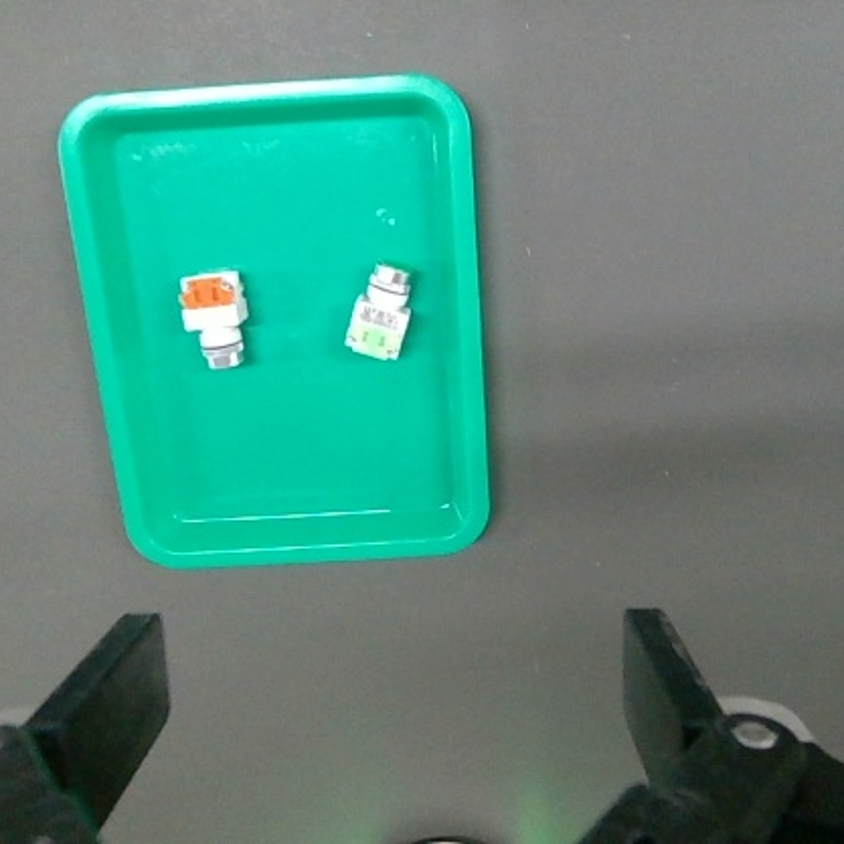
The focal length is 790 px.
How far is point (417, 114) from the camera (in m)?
0.513
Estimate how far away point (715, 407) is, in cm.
57.5
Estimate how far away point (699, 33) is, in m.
0.509
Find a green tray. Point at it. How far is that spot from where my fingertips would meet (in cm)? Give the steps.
Where the fingertips would meet: at (398, 663), depth ≈ 16.4 cm
Green tray: at (316, 450), depth ≈ 58.0 cm
Ahead = object depth - fingertip depth = 58.0 - 16.4 = 41.6 cm
Right of the fingertips ≈ -8.6 cm
Down from the fingertips ≈ -0.1 cm
Straight-line distance = √(ahead² + right² + down²) = √(41.6² + (-8.6)² + (-0.1)²) = 42.5 cm
